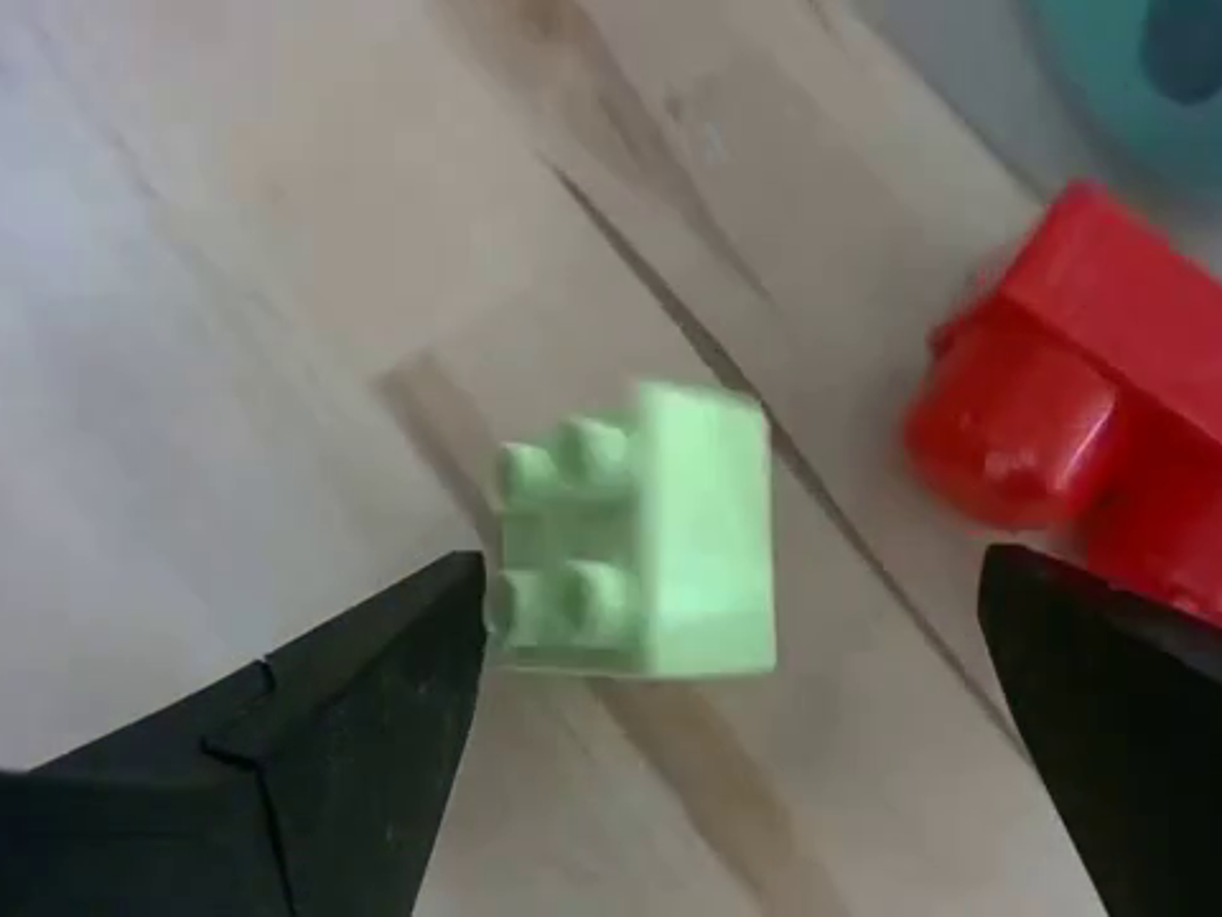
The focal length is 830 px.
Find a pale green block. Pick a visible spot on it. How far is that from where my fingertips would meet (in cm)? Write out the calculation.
Where the fingertips would meet: pixel (758, 595), depth ~ 10.9 cm
Pale green block: pixel (632, 594), depth ~ 9.3 cm
Forward = object depth - fingertip depth = 9.3 - 10.9 = -1.6 cm
Right of the fingertips ~ -1.6 cm
Down from the fingertips ~ -0.3 cm
Distance = sqrt(forward**2 + right**2 + down**2) = sqrt((-1.6)**2 + (-1.6)**2 + (-0.3)**2) = 2.3 cm
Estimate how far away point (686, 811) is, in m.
0.117
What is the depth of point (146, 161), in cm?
13.0
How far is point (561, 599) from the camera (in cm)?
9.6
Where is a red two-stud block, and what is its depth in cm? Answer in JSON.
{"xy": [1134, 416], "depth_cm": 10.7}
